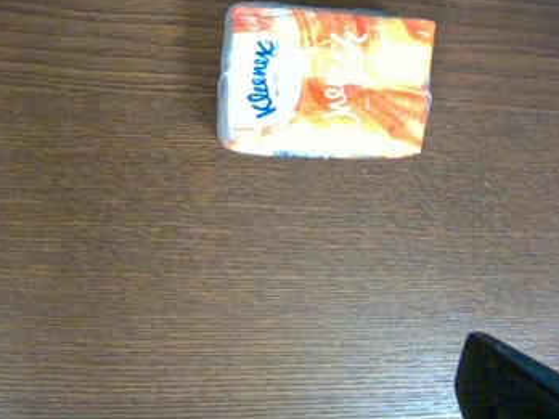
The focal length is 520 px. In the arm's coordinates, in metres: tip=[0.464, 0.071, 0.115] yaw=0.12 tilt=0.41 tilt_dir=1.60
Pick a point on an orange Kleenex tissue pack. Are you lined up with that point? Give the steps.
Orange Kleenex tissue pack: at (330, 79)
Where the gripper would land: (189, 248)
Offset right in the picture ≈ 0.049 m
Offset up in the picture ≈ 0.066 m
Picture right, in the arm's axes = (cos(yaw), sin(yaw)) = (cos(0.12), sin(0.12)) = (0.993, 0.120)
Picture up, in the arm's axes = (-sin(yaw), cos(yaw)) = (-0.120, 0.993)
Move = offset right × picture right + offset up × picture up = 0.049 × (0.993, 0.120) + 0.066 × (-0.120, 0.993) = (0.041, 0.071) m
New position = tip + move = (0.464, 0.071) + (0.041, 0.071) = (0.505, 0.142) m
Length of the move = √(0.041² + 0.071²) = 0.082 m
Lined up (within 0.02 m)? 0.082 ≥ 0.02, so no
